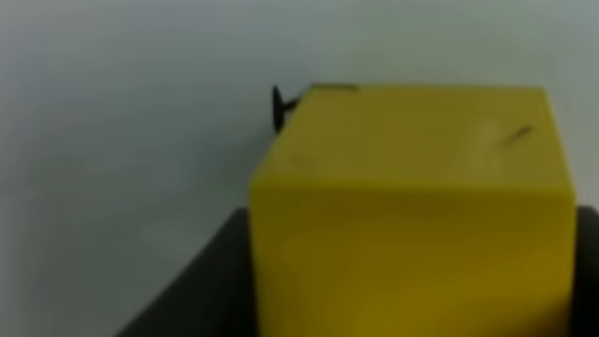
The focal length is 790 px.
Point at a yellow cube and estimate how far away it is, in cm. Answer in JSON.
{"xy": [412, 209], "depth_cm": 9.5}
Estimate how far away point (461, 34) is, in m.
0.147
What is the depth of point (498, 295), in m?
0.096
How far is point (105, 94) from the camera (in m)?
0.153
